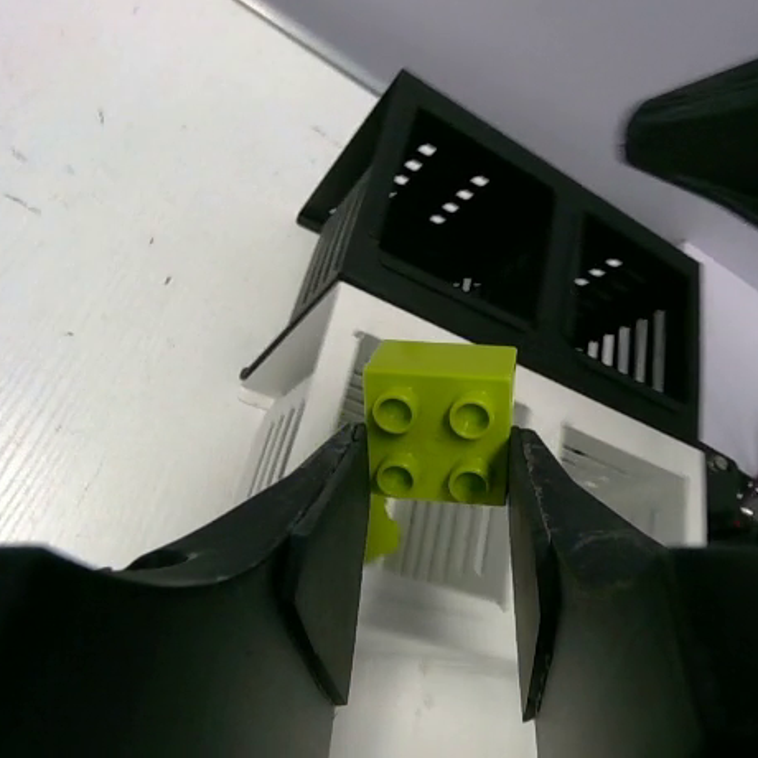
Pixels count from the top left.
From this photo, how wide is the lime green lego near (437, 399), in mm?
31 millimetres

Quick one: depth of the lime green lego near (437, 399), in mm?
135 millimetres

